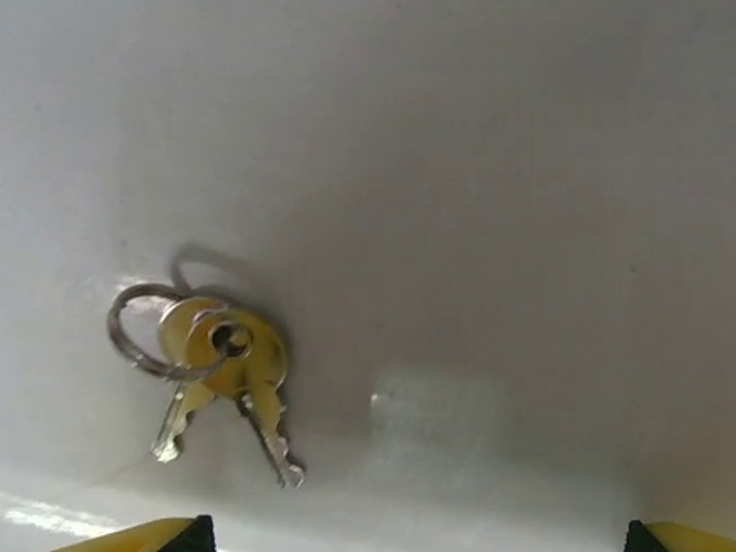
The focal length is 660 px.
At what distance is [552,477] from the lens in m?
0.091

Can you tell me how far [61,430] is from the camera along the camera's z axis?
0.105 metres

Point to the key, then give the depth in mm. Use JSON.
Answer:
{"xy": [217, 364], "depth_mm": 94}

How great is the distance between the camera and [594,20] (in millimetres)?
72

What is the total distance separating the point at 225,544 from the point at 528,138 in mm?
79

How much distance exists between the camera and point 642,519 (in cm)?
9.1

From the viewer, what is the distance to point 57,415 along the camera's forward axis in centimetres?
10.4

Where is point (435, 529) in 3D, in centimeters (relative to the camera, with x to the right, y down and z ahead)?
(1.0, 3.9, 9.8)

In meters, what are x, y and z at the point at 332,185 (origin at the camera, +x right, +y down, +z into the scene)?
(-0.004, -0.011, 0.083)

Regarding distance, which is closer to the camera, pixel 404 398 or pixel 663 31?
pixel 663 31

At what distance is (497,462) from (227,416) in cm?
4.0

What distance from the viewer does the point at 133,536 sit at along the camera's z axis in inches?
3.29

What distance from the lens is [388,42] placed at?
0.077 meters

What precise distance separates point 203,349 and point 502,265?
0.043m

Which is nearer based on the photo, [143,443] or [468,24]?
[468,24]

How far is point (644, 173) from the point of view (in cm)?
7.6

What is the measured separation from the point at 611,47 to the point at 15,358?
9.3cm
